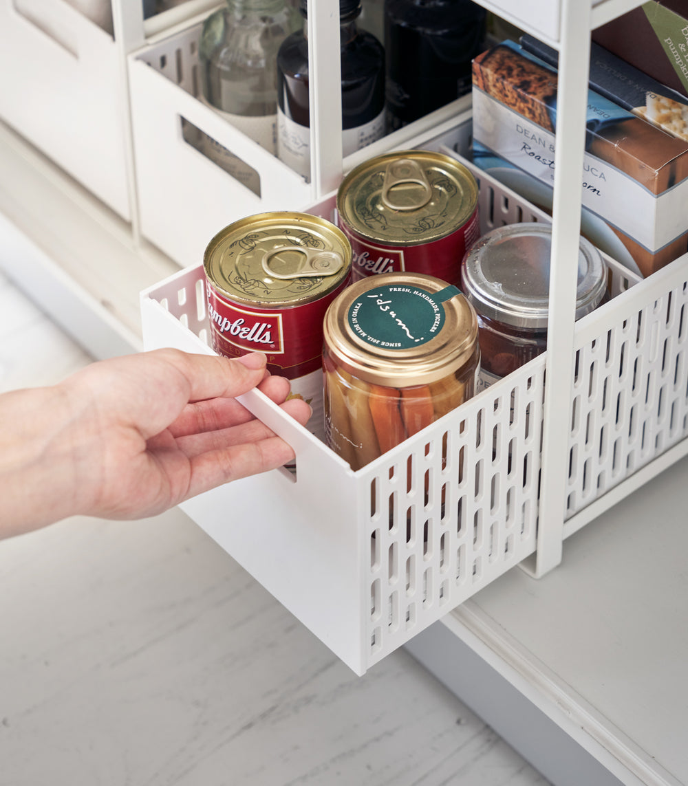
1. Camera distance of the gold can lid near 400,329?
74.6 cm
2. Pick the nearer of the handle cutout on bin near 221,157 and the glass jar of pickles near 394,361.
The glass jar of pickles
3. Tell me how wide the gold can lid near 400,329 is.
7.0 cm
